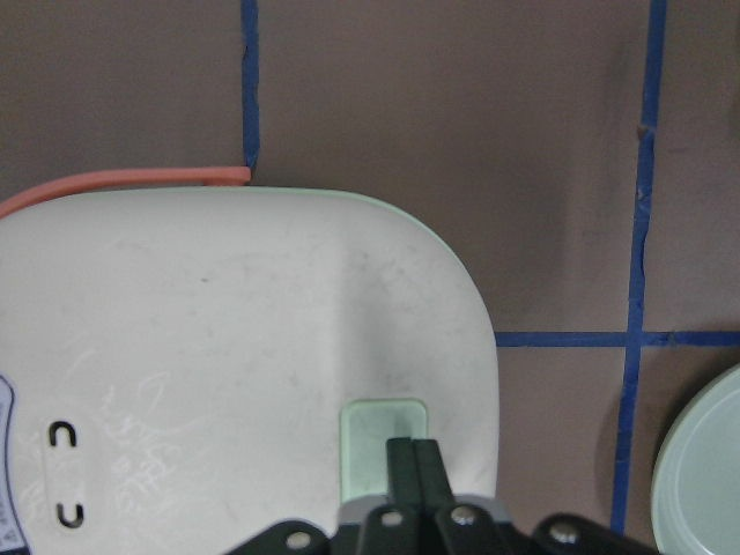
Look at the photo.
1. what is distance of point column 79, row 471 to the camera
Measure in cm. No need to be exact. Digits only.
16
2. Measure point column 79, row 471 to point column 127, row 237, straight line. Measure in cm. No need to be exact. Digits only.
7
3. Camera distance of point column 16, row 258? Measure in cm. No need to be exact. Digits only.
15
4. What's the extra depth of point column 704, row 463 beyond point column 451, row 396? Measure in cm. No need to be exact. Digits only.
19
